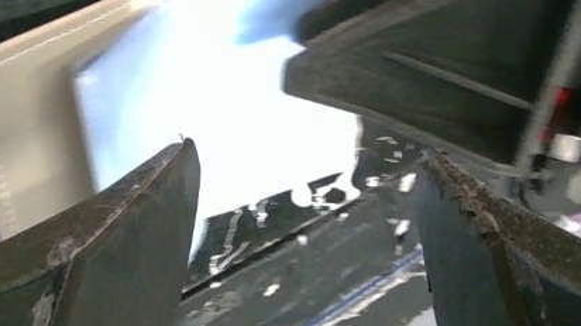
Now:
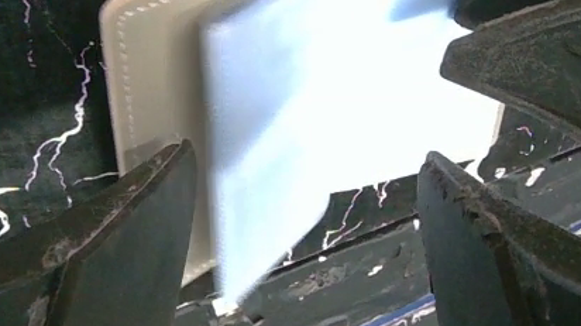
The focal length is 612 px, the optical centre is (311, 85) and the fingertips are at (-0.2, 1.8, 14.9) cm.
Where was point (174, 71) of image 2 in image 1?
[35, 120]
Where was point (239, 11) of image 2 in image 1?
[93, 59]
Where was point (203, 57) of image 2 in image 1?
[74, 102]
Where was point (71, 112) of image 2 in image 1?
out of view
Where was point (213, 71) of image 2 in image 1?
[84, 114]
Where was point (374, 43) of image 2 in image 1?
[221, 75]
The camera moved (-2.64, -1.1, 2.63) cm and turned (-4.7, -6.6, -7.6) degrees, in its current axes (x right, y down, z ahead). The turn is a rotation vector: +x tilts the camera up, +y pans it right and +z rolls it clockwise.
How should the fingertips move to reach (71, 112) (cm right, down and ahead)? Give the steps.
Same point in image 1: out of view, so can't triangulate
Depth by eye ≈ 16.9 cm
Right of the camera = (x - centre x) · depth / focal length = (71 - 311) · 16.9 / 612 = -6.6 cm
Down from the camera = (y - centre y) · depth / focal length = (112 - 85) · 16.9 / 612 = 0.7 cm
Offset = (right, down, depth) - fingertips = (-6.6, 0.7, 16.9) - (-0.2, 1.8, 14.9) = (-6.4, -1.1, 2.0) cm
If I closed now, would that point be between the fingertips? no
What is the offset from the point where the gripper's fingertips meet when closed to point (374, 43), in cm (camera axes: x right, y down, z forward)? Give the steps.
Same point in image 1: (221, 75)
Lens distortion: small
Corrected for the turn = (221, 75) rotated by (4.7, 6.6, 7.6) degrees = (297, 18)
Shift in x = 297 - 374 = -77 px
Pixels from centre = 297 - 311 = -14 px
Depth = (focal length · move right - pixels from centre · move ahead) / shift = (612 · (-2.64) - (-14) · 2.63) / (-77) = (-1615.68 - (-36.82)) / (-77) = -1578.86 / (-77) = 20.5 cm
Right of the camera = (x - centre x) · depth / focal length = (374 - 311) · 20.5 / 612 = 2.1 cm
Down from the camera = (y - centre y) · depth / focal length = (43 - 85) · 20.5 / 612 = -1.4 cm
Offset = (right, down, depth) - fingertips = (2.1, -1.4, 20.5) - (-0.2, 1.8, 14.9) = (2.3, -3.2, 5.6) cm
If I closed now, would that point be between the fingertips? no
